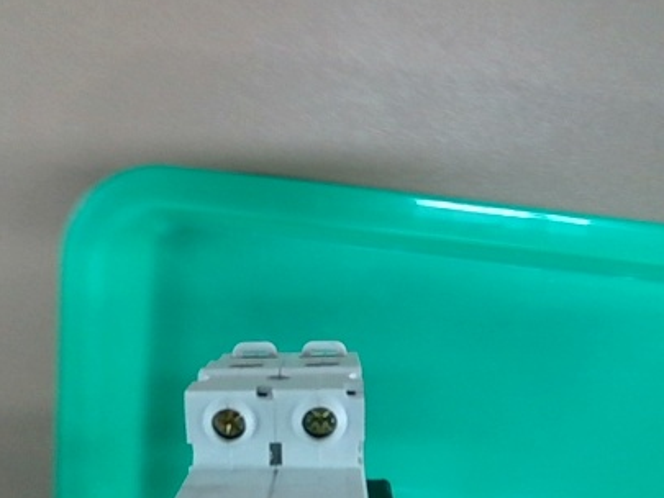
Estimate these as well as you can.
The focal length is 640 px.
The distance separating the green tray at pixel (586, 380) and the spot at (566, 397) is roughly 1.0 cm.
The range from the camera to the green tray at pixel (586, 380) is 25.5 cm.
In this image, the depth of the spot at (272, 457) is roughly 12.7 cm.
